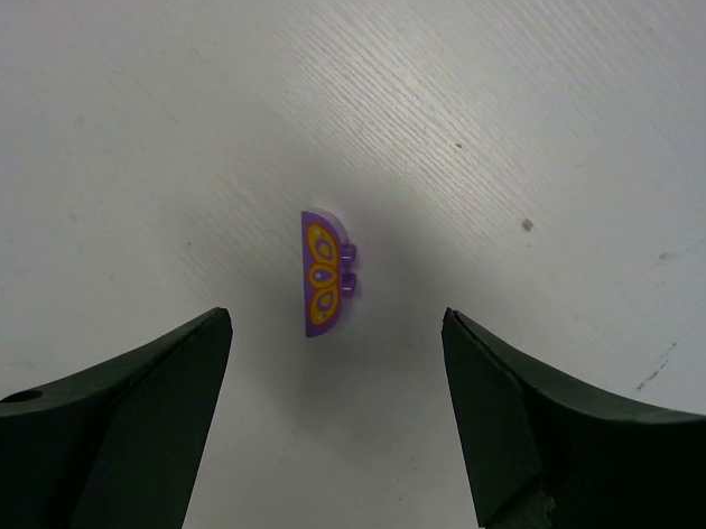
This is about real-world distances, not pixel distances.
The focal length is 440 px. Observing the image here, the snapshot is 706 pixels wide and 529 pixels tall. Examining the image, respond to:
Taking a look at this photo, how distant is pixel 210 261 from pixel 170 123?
0.078 metres

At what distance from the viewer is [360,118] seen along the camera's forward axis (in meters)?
0.229

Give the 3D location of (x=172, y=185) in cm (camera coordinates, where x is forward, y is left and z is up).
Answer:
(24.5, 10.1, 4.4)

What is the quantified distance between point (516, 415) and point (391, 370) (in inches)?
6.82

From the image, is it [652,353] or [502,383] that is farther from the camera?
[652,353]

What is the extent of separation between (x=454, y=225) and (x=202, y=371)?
157 mm

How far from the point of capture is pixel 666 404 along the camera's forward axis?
0.242m

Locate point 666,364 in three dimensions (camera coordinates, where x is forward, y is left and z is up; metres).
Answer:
(0.239, -0.173, -0.055)

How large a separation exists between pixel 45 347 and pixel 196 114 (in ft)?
0.572

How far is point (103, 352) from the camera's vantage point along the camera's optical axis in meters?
0.268

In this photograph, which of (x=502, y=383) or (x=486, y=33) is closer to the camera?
(x=502, y=383)

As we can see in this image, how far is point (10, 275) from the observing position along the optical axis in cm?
26.4

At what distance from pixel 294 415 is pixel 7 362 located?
0.612 feet

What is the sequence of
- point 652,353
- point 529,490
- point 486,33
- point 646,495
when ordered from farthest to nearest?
point 652,353
point 486,33
point 529,490
point 646,495

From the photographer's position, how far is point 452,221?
23.5 centimetres

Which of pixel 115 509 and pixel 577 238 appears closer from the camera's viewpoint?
pixel 115 509

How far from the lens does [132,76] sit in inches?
9.30

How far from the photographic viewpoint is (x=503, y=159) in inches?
8.93

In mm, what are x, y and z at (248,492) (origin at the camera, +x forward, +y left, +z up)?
(277, 67, -146)

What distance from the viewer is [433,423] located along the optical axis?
0.257m

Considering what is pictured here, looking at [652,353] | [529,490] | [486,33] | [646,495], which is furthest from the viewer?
[652,353]

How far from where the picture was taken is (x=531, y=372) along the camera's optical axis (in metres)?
0.092

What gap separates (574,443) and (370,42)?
8.39 inches
